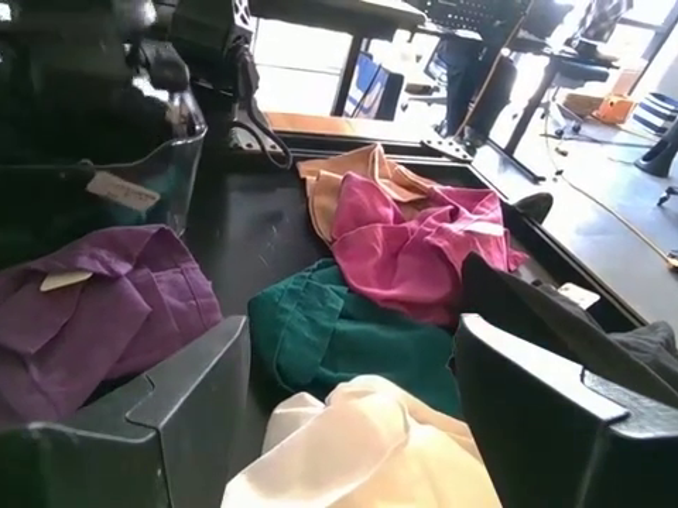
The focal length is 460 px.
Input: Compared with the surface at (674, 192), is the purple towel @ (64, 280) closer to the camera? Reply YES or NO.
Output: YES
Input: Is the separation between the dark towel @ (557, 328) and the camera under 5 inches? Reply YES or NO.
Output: NO
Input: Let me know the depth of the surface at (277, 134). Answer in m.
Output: 0.603 meters
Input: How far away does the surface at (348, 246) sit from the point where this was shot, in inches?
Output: 15.6 inches
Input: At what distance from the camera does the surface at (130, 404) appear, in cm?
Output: 6.2 centimeters
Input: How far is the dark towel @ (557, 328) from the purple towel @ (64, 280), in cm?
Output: 32.6 centimeters
